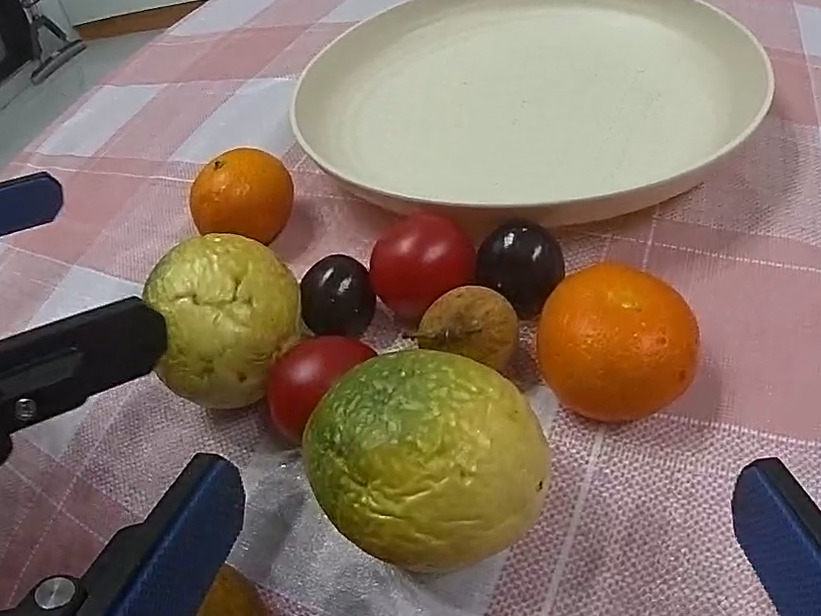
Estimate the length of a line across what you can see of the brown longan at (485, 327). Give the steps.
True size ≈ 2.5 cm
Edge pixels: (427, 309), (519, 338)
Size in the image = sqrt((519 - 427)^2 + (338 - 309)^2) = 96 px
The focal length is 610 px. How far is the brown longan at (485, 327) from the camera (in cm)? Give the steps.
Distance from the camera = focal length * true size / size in the image = 610 * 2.5 / 96 = 15.9 cm
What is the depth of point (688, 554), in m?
0.125
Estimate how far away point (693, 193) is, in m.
0.203
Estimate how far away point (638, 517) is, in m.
0.134
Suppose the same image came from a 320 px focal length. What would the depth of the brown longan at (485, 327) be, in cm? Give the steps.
Distance from the camera = focal length * true size / size in the image = 320 * 2.5 / 96 = 8.3 cm
